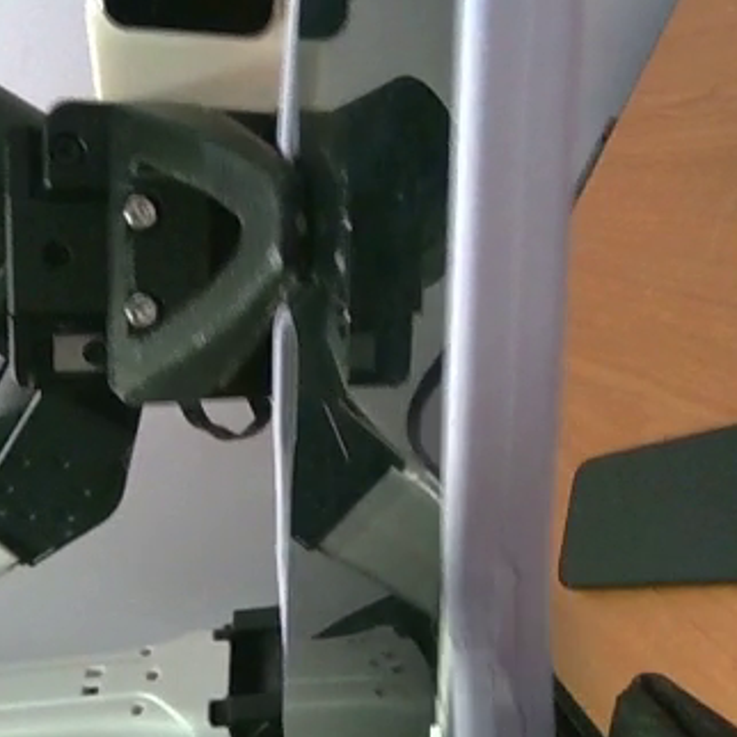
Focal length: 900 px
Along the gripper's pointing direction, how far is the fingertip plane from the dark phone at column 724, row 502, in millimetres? 247 millimetres
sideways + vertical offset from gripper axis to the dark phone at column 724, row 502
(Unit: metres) right 0.187 metres and down 0.143 metres
